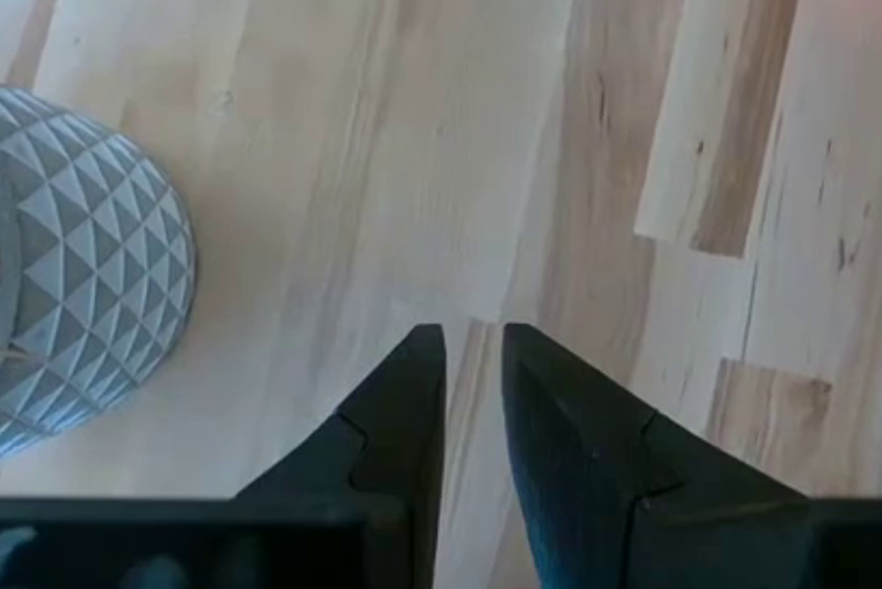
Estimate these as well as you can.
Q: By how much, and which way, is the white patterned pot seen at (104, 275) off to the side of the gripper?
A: left 106 millimetres
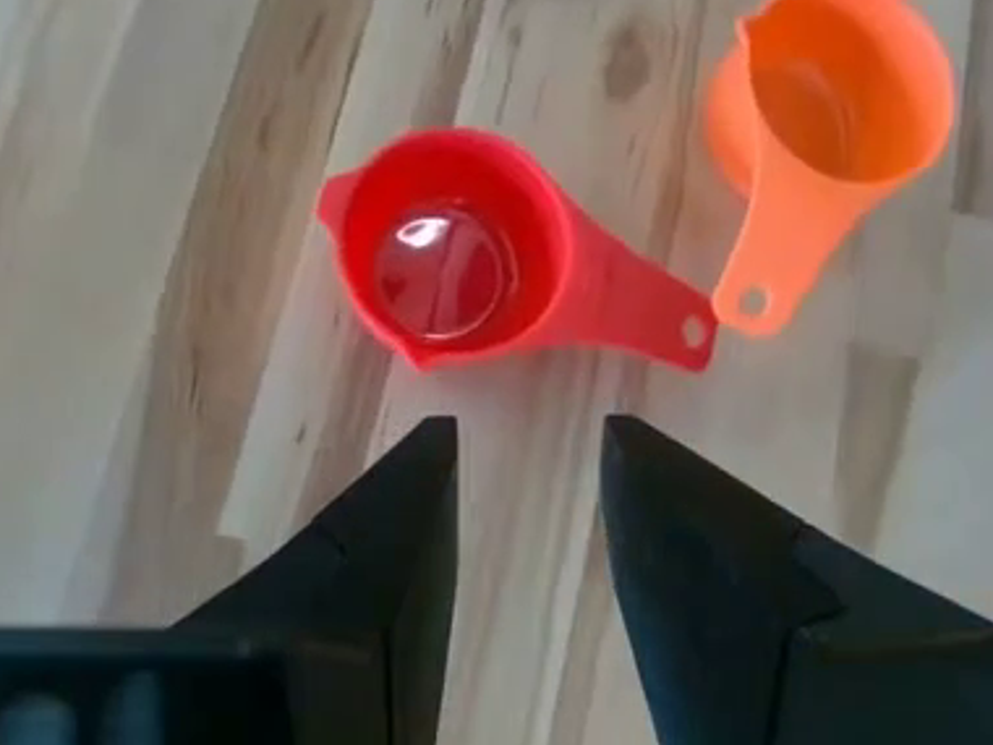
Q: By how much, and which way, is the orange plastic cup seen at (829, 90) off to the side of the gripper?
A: right 145 millimetres
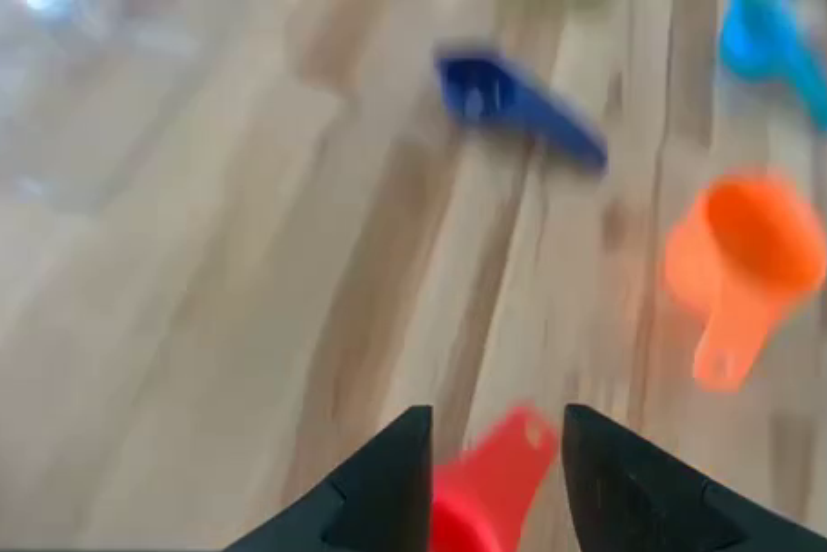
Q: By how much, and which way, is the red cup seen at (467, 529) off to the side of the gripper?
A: left 4 millimetres
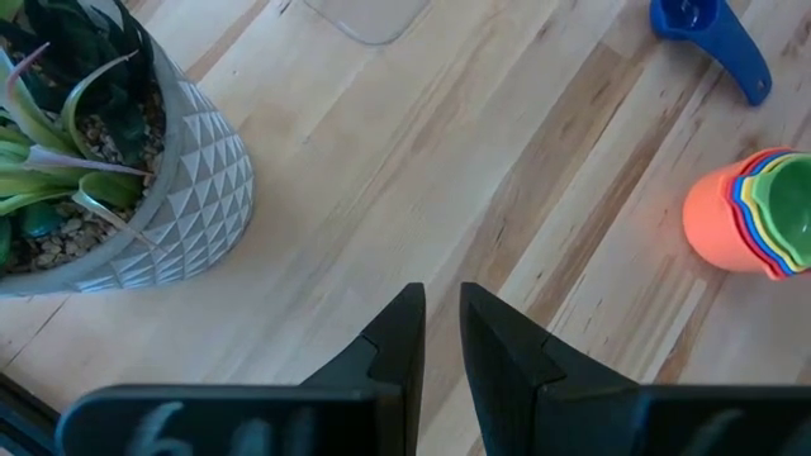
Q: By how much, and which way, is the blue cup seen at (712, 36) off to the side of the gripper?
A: right 227 millimetres
